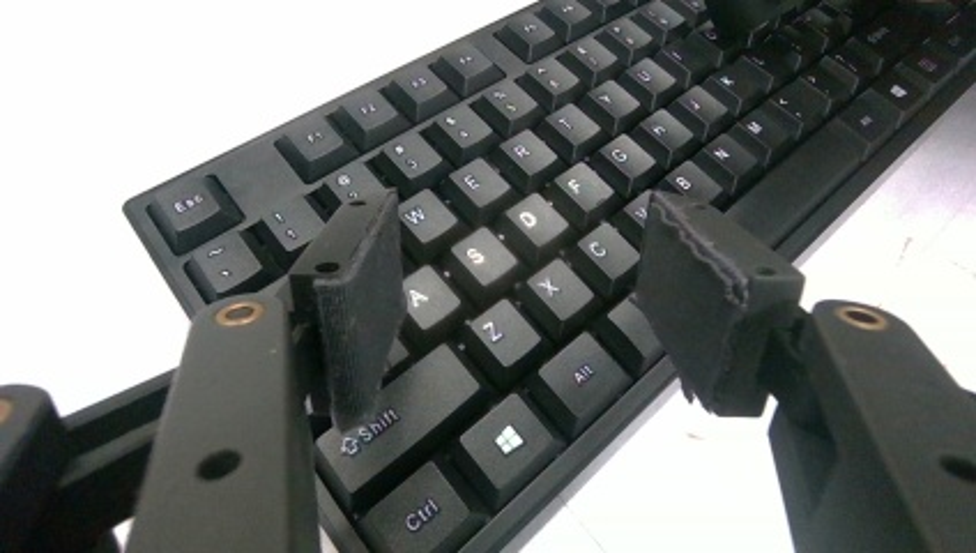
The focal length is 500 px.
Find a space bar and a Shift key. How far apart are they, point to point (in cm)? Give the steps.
Space bar: at (804, 178), depth ≈ 15.6 cm
Shift key: at (429, 402), depth ≈ 11.3 cm
Gap in the image plane ≈ 12.7 cm
Depth gap = 15.6 − 11.3 = 4.3 cm
Straight-line distance = √(gap in the image plane² + depth gap²) = √(12.7² + 4.3²) = 13.4 cm
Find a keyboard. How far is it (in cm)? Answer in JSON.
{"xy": [590, 104], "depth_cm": 16.1}
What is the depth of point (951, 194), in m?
0.183
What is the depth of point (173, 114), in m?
0.169
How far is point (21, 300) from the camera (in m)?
0.134
